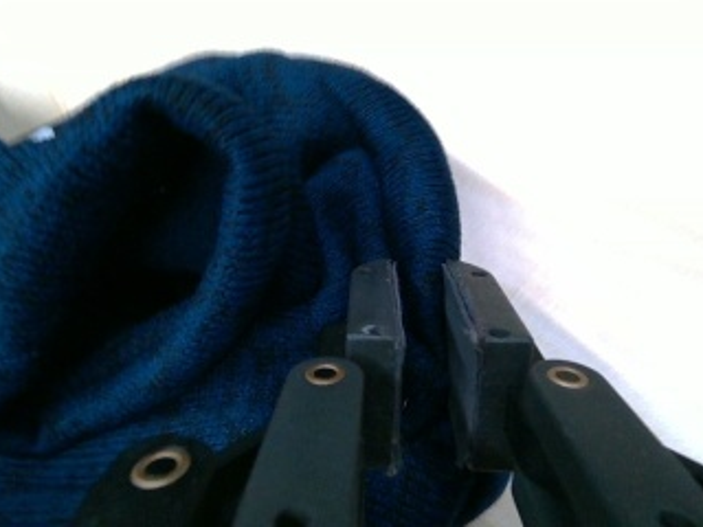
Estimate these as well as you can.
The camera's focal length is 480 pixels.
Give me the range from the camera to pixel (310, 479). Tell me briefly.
Along the camera's viewing axis, pixel (310, 479) is 5.0 centimetres out.

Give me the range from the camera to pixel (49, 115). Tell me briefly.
Along the camera's viewing axis, pixel (49, 115) is 21.1 centimetres out.

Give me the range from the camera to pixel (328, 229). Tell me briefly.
Along the camera's viewing axis, pixel (328, 229) is 11.9 centimetres out.

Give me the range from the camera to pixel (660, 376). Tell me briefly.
Along the camera's viewing axis, pixel (660, 376) is 12.2 centimetres out.

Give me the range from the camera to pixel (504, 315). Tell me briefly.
Along the camera's viewing axis, pixel (504, 315) is 8.0 centimetres out.

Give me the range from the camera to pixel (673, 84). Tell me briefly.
Along the camera's viewing axis, pixel (673, 84) is 16.0 centimetres out.

